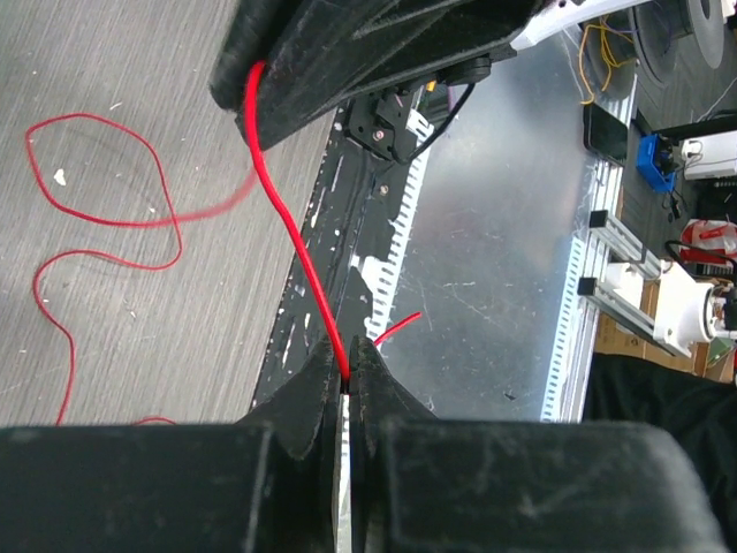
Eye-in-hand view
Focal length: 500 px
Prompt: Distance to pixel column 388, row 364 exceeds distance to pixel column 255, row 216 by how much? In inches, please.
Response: 4.0 in

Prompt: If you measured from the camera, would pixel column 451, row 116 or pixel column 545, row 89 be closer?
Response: pixel column 451, row 116

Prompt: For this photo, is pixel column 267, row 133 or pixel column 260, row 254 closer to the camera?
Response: pixel column 267, row 133

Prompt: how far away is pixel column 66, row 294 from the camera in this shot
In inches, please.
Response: 12.9 in

